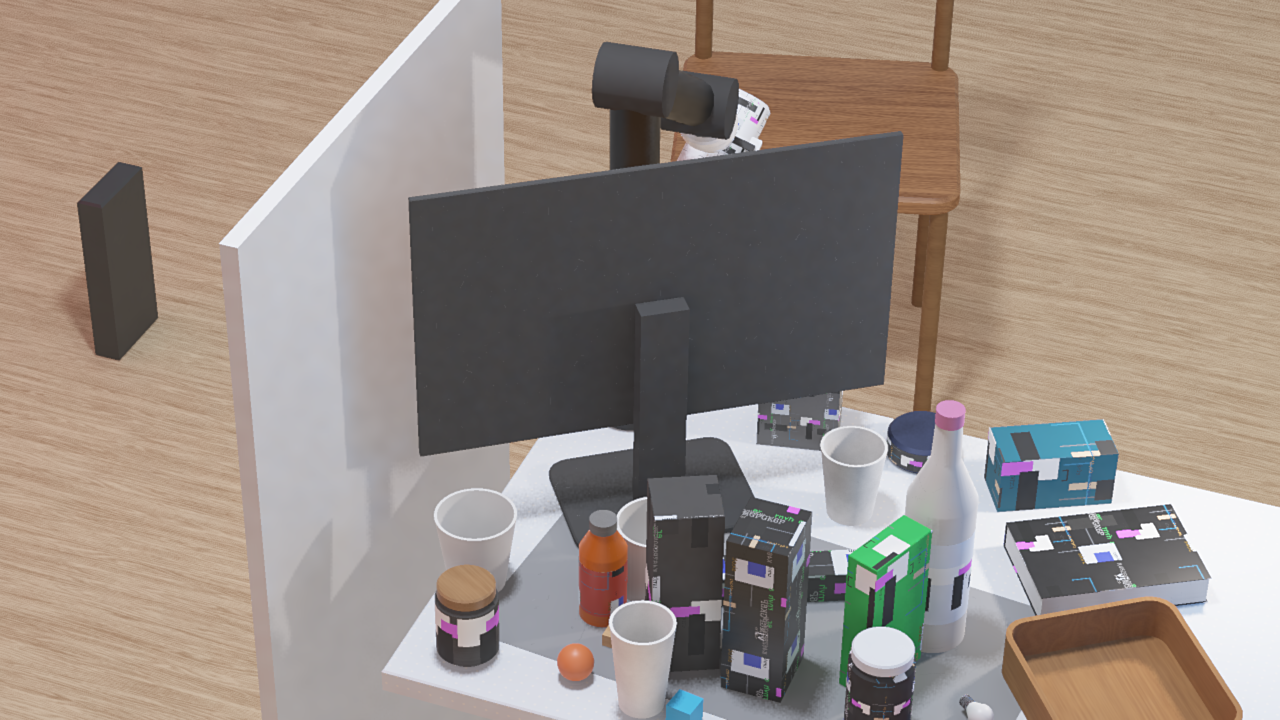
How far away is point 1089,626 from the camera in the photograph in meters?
3.04

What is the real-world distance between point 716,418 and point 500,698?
1.806 ft

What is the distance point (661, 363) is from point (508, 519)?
241 mm

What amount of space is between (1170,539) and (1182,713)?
25.2 cm

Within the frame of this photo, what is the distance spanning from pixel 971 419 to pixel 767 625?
1664 millimetres

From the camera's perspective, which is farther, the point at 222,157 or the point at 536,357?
the point at 222,157

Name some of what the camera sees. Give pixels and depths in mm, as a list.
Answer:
- ball (575, 662): 2978 mm
- box (1050, 465): 3213 mm

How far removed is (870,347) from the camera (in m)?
3.21

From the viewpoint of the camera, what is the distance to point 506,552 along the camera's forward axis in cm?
308.5

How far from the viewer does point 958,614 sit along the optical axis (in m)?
3.03

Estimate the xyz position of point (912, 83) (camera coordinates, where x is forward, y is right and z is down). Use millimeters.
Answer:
(4482, 433, -439)

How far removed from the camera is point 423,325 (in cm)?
302.7

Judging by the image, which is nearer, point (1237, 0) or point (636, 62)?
point (636, 62)

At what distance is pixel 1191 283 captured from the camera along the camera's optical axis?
4.85 metres

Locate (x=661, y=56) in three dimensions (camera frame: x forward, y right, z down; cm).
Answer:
(310.1, 2.4, -33.4)

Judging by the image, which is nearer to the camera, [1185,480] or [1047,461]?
[1047,461]

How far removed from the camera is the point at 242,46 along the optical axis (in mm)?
5477

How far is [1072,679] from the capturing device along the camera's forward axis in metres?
3.01
